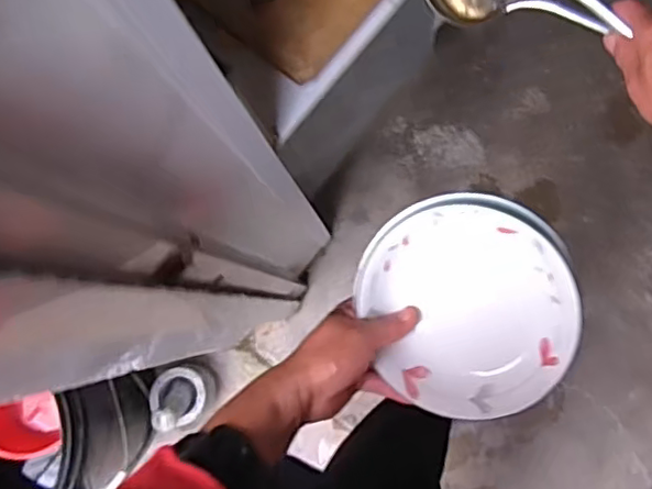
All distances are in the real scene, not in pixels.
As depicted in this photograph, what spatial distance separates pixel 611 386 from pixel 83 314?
113.6cm

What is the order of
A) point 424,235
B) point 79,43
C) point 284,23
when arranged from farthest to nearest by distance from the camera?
1. point 284,23
2. point 424,235
3. point 79,43

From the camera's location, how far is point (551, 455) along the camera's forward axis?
4.524 feet

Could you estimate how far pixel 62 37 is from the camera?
292mm

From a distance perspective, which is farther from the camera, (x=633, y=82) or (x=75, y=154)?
(x=633, y=82)

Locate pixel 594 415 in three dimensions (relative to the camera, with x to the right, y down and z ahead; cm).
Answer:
(56.8, 35.7, 138.1)

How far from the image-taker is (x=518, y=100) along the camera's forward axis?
1.466 m

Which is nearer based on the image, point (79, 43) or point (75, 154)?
point (79, 43)

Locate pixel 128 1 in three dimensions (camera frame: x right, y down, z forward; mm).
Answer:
(-90, -112, 302)

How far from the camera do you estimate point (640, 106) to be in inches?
18.21

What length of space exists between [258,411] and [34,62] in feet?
1.037

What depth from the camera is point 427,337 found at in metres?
0.586

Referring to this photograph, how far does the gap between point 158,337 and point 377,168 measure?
2.386ft

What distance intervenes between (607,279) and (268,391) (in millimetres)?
1092

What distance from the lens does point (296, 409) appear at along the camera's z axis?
53.3 centimetres

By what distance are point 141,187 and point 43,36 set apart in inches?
7.33

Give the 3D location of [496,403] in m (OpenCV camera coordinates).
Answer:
(0.143, 0.130, 0.553)

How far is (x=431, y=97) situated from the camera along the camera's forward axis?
4.792ft

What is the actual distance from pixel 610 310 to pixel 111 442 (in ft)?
3.332

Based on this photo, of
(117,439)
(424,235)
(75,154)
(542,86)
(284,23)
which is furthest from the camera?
(542,86)

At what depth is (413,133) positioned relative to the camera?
1.451 metres

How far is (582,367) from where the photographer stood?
4.605ft

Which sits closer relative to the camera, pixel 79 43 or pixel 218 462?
pixel 79 43
